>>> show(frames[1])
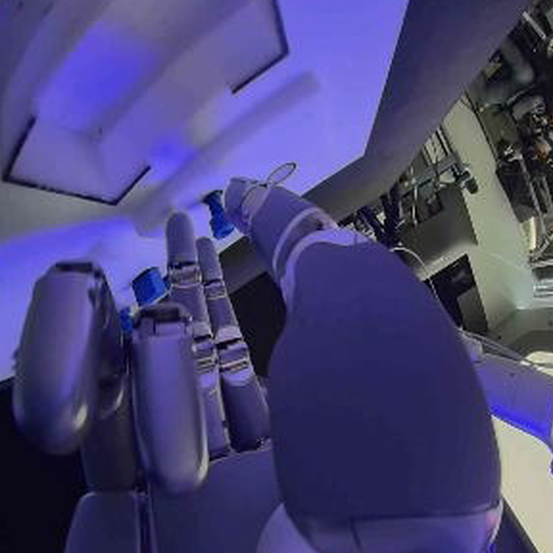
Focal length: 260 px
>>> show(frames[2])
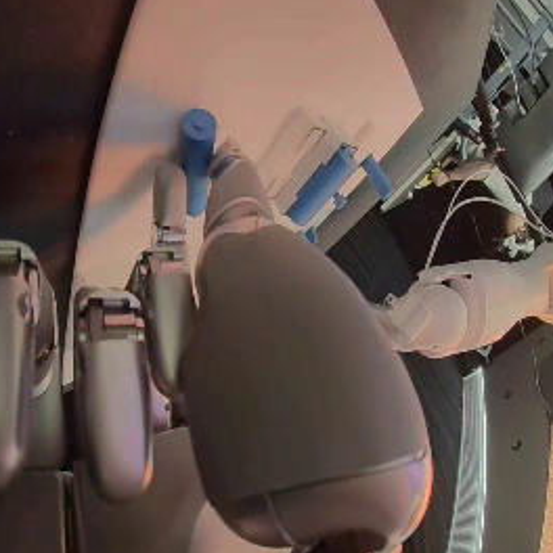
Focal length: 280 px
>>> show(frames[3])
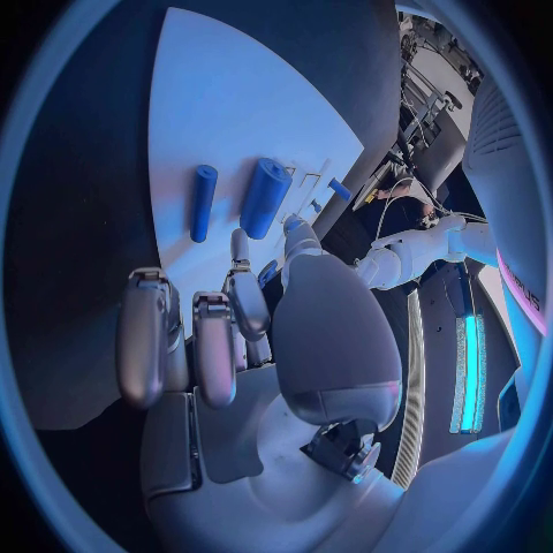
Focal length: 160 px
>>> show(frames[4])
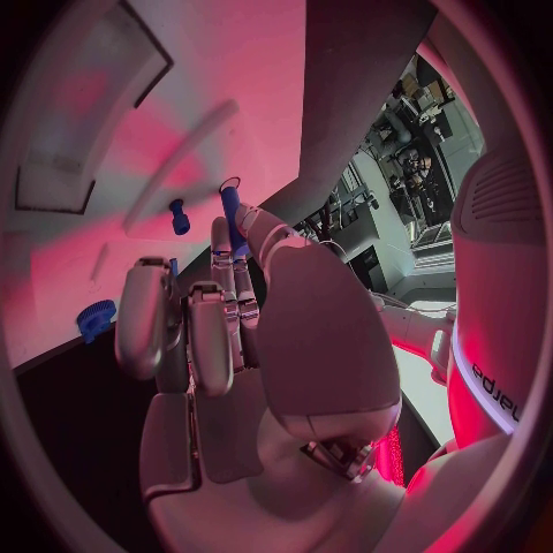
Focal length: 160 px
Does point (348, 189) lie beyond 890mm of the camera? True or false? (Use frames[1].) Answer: False
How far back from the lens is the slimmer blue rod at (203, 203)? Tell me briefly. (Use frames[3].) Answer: 94mm, roughly.
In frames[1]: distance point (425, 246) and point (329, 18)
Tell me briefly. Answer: Roughly 1543mm in a straight line.
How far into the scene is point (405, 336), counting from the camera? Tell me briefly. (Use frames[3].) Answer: Close to 1962mm.
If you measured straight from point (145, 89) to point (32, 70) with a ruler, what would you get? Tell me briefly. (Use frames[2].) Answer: Roughly 38mm in a straight line.
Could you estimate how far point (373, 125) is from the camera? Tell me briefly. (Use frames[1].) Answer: Point (373, 125) sits about 204mm away.
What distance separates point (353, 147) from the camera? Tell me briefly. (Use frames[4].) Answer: 215mm.
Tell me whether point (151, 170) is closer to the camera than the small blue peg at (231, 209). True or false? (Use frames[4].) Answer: True
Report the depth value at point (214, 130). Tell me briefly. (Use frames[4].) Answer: Point (214, 130) sits about 72mm away.
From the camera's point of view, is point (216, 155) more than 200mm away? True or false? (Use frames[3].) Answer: False
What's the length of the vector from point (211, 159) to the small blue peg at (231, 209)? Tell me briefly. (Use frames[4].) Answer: About 40mm.
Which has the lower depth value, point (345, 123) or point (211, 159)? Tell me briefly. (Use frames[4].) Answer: Closer: point (211, 159)
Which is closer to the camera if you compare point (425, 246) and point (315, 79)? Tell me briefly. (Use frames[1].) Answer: Closer: point (315, 79)
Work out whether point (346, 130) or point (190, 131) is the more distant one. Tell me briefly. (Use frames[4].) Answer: Farther: point (346, 130)
